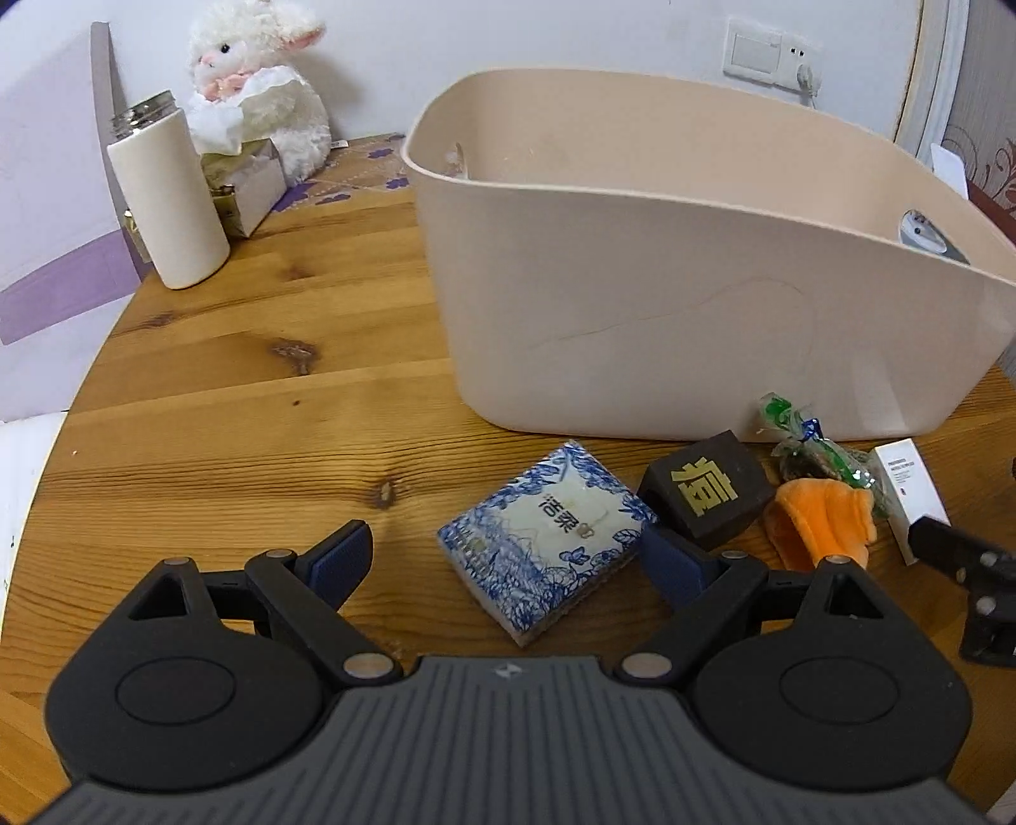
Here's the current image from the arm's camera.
Input: To pick up the blue-and-white tissue pack at (547, 539), how wide is it across? A rough figure will do. Reply in plain English.
Output: Just about 6 centimetres.
Input: Report the point-to-point distance between the large beige tub at (635, 330) and the blue-and-white tissue pack at (547, 539). A rough figure will do. Reply in plain English.
Output: About 7 centimetres.
Input: What distance is the white carton at (908, 489) from the camera at? A rough figure will do. Reply in plain English.
Output: It's roughly 16 centimetres from the lens.
